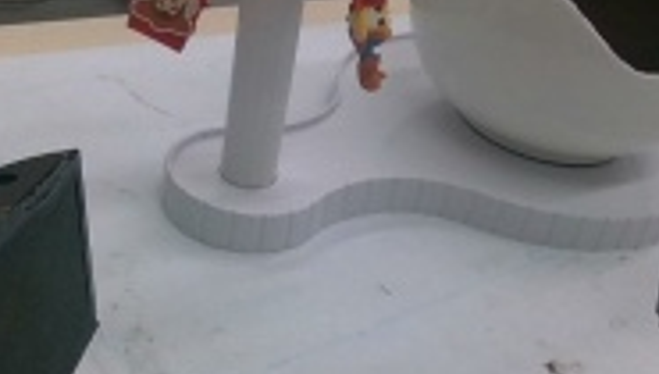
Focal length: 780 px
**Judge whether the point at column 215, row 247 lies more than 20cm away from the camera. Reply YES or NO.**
YES

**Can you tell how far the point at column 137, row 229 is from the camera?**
approximately 26.0cm

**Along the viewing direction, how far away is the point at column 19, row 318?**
approximately 8.1cm

